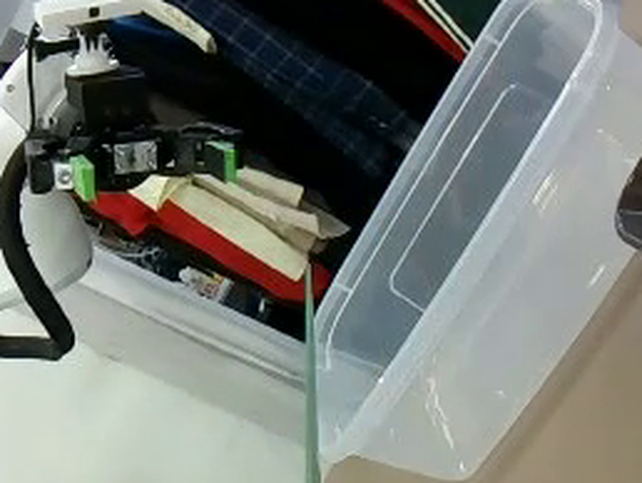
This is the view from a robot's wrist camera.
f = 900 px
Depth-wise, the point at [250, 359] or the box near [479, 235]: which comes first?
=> the box near [479, 235]
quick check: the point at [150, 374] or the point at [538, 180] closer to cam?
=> the point at [538, 180]
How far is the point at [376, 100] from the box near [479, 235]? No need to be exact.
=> 4 feet
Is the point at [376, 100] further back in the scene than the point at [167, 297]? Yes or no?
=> no
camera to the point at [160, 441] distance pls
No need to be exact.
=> 6 feet
